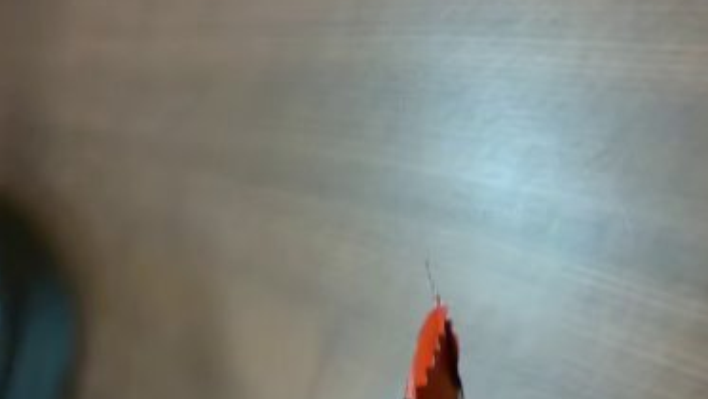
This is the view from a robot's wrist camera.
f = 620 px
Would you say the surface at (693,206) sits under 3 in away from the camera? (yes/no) no
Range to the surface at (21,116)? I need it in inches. Its depth is about 18.6 in.
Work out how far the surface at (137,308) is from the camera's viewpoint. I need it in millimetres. That's 338 mm.
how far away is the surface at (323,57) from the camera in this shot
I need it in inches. 10.1 in from the camera.
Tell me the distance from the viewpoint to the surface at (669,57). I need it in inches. Maybe 6.3 in.
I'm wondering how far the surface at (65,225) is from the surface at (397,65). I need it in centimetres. Close to 27.1 cm.
